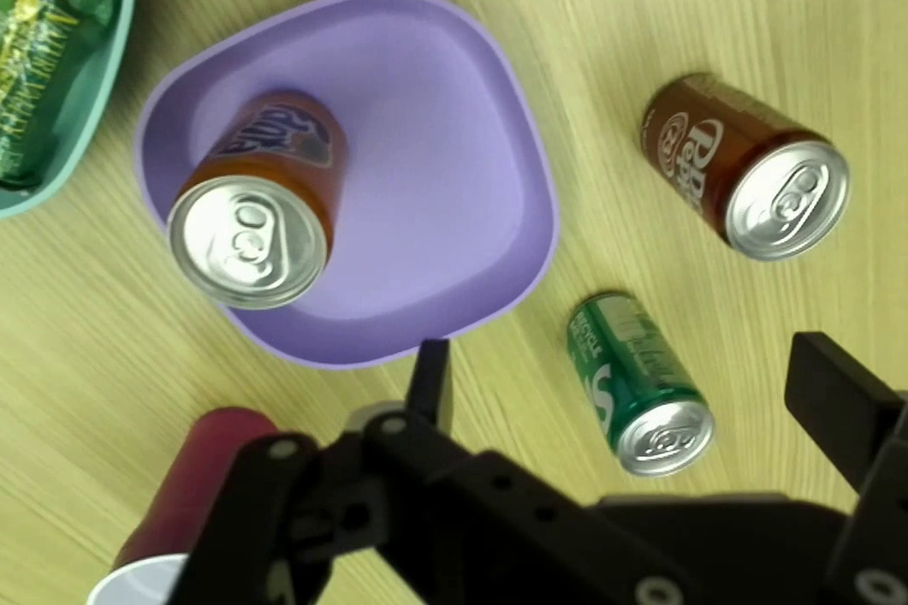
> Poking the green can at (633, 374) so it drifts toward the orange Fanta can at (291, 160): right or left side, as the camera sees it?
right
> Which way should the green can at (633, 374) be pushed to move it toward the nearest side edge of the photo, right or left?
right
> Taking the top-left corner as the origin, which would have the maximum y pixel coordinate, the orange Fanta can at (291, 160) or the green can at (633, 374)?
the green can
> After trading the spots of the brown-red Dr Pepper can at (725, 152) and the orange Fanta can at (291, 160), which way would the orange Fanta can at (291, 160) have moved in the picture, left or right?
right
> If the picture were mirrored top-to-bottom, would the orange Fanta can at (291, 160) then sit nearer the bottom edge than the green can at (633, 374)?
yes
